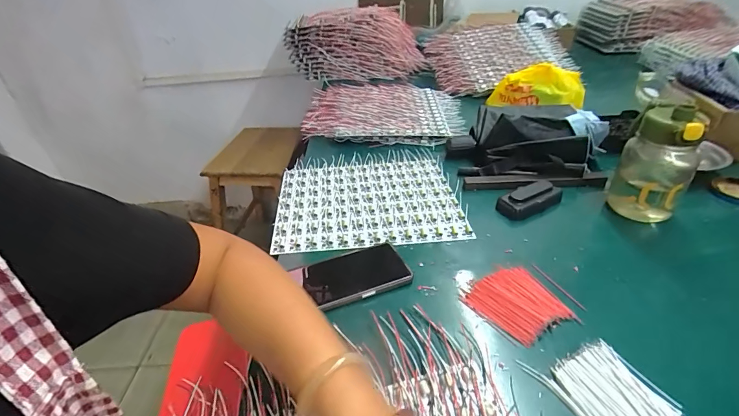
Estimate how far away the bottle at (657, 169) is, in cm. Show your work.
Edges: (683, 103), (635, 221)
True size ≈ 17.9 cm
Size in the image = √((683 - 635)² + (221 - 103)²) = 127 px
Focal length ≈ 370 px
Depth = focal length × true size / size in the image = 370 × 17.9 / 127 = 52.1 cm
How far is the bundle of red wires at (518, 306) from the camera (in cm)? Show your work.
Edges: (459, 298), (577, 317)
True size ≈ 13.7 cm
Size in the image = √((577 - 459)² + (317 - 298)²) = 120 px
Depth = focal length × true size / size in the image = 370 × 13.7 / 120 = 42.2 cm
